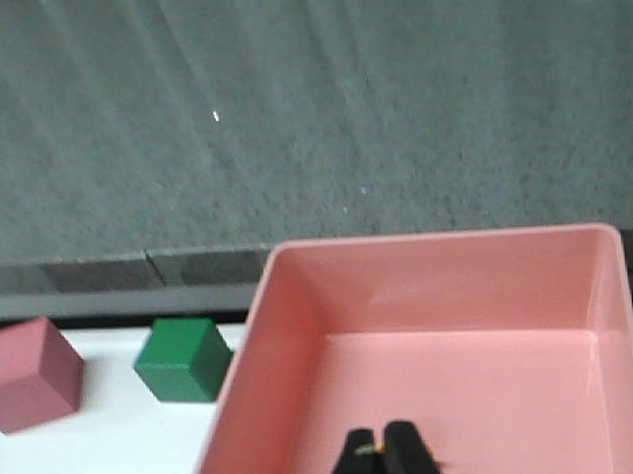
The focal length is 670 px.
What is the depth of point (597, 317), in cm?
48.9
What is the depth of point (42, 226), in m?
0.59
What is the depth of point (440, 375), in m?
0.51
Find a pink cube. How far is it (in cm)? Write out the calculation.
Location: (23, 380)
Endpoints: (6, 327), (36, 423)
Size in the image = sqrt((36 - 6)**2 + (423 - 327)**2) = 101 px
True size ~ 8.1 cm
Depth = focal length * true size / size in the image = 670 * 8.1 / 101 = 53.7 cm
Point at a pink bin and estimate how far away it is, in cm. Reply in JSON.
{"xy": [495, 330], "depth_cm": 52.3}
